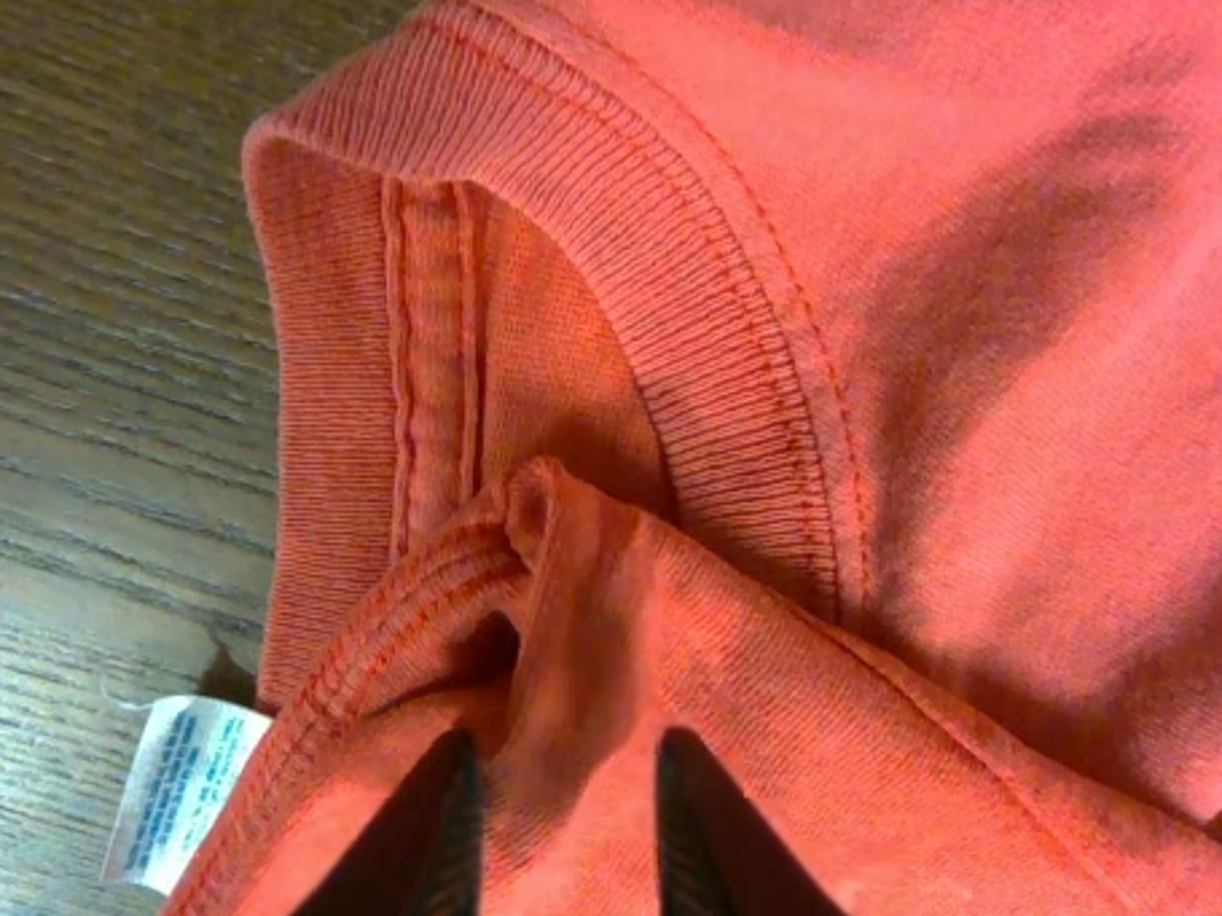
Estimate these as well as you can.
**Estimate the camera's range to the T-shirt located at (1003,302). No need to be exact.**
Around 11 centimetres.

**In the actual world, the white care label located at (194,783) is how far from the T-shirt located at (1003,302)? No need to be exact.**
Around 13 centimetres.

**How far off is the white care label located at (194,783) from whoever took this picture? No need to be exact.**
Around 12 centimetres.

